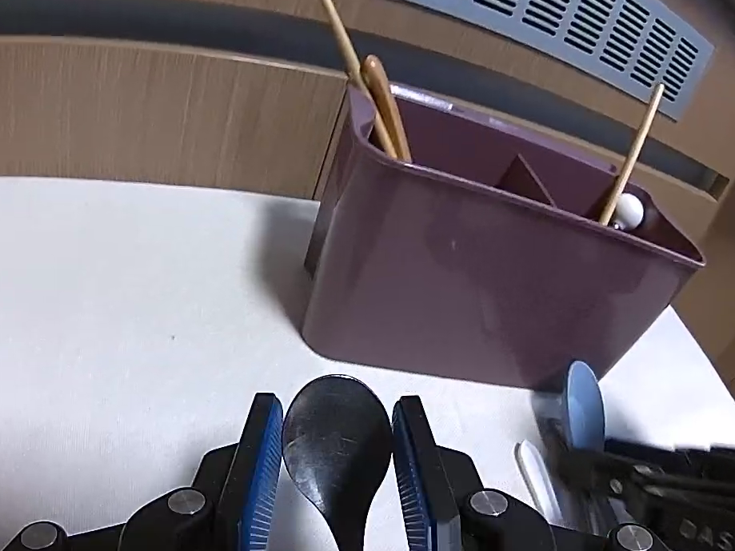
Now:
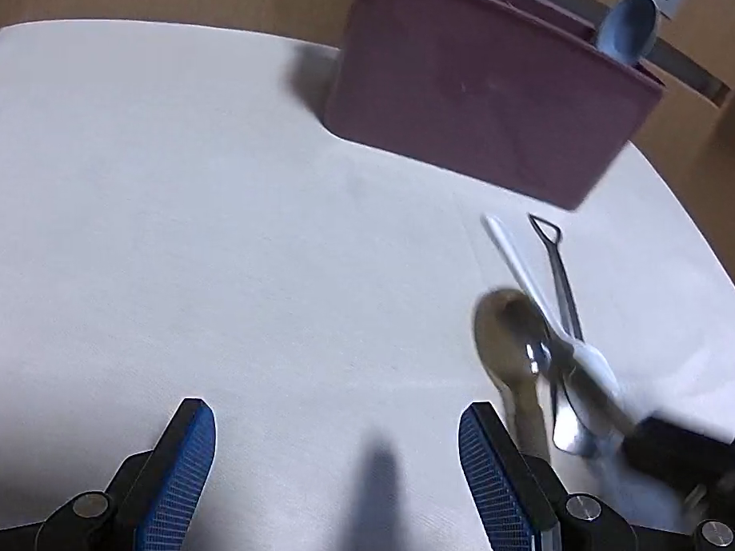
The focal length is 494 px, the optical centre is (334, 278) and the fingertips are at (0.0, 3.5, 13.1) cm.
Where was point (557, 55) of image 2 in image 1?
[585, 247]
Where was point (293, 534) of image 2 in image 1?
out of view
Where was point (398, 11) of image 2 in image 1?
[395, 213]
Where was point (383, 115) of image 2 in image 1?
[373, 334]
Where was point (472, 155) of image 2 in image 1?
[476, 362]
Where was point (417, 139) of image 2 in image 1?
[410, 349]
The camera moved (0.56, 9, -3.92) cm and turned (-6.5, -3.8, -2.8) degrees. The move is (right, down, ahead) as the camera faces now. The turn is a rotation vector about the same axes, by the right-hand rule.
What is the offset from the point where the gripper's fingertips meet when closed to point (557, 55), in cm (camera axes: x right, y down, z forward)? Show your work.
Match in image 1: (585, 247)
Lens distortion: too large to triangulate
Depth by eye ≈ 21.5 cm
Right of the camera ≈ 11.3 cm
Down from the camera ≈ -11.4 cm
Offset = (right, down, depth) − fingertips = (11.3, -11.4, 21.5) − (0.0, 3.5, 13.1) = (11.3, -14.9, 8.4) cm
Would the fingertips close on that exact spot? no
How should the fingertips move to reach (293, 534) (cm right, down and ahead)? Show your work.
Match in image 1: out of view, so can't triangulate
Depth by eye ≈ 12.9 cm
Right of the camera ≈ -1.2 cm
Down from the camera ≈ 7.4 cm
Offset = (right, down, depth) − fingertips = (-1.2, 7.4, 12.9) − (0.0, 3.5, 13.1) = (-1.2, 3.9, -0.2) cm
Would the fingertips close on that exact spot? no
